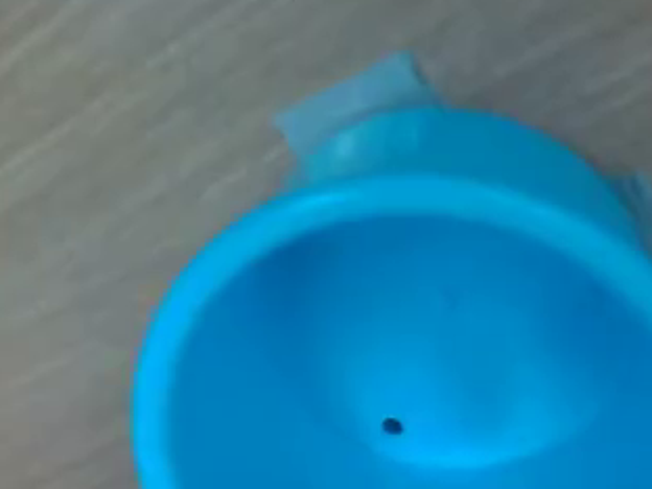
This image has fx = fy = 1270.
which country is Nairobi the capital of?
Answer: Nairobi is the capital of Kenya.
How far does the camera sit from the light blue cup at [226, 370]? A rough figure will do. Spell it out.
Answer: Two hundred fifty-eight millimetres
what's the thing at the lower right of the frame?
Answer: It's a round, hollow container, like a cup or bowl, seen from above.
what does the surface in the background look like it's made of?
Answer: It looks like wood or a wood-effect laminate, judging by the streaky grain.
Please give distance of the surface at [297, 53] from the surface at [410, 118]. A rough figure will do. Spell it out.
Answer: Thirty millimetres
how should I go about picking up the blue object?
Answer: Pinch it gently by the rim, with one finger inside and one outside, and go slowly in case it's taped down.
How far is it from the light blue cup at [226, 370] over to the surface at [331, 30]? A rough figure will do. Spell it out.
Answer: Seventy-five millimetres
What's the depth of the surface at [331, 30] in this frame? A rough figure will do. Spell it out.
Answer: Two hundred sixty-nine millimetres
